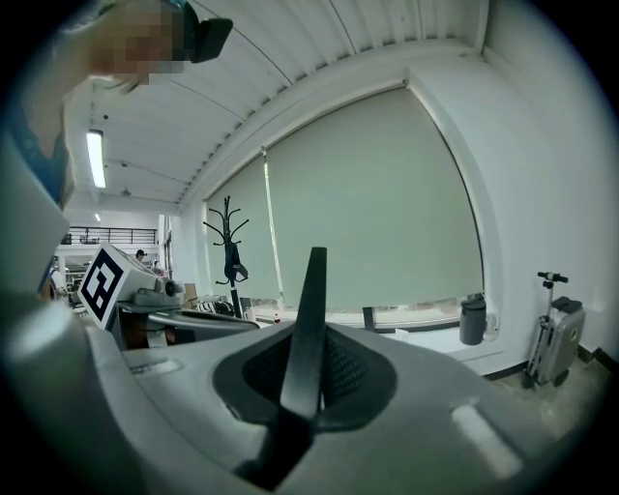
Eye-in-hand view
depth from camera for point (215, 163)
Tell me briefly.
I'd estimate 1.8 m.
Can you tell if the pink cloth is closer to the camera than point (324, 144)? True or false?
No pink cloth in view, so I can't say.
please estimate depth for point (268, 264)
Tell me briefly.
About 1.6 m.
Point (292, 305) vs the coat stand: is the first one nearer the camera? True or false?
false
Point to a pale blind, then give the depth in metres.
(376, 204), 1.0 m
